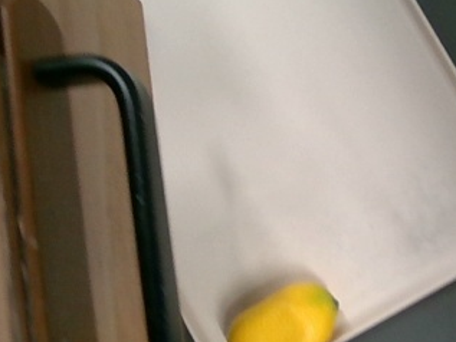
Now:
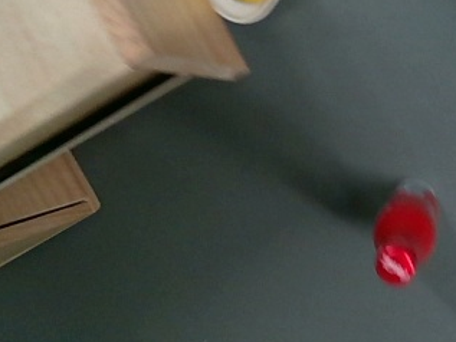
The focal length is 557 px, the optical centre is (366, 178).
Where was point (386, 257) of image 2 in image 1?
out of view
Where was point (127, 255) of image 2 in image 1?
out of view
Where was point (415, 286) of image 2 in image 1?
out of view
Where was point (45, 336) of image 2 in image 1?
out of view
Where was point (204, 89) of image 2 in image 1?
out of view
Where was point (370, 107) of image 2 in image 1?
out of view
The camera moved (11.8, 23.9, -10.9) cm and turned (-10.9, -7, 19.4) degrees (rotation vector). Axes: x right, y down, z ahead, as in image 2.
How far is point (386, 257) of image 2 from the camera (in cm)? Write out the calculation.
In image 1: out of view, so can't triangulate
Estimated depth ≈ 39.6 cm
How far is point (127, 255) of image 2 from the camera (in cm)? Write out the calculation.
In image 1: out of view, so can't triangulate
Estimated depth ≈ 62.4 cm
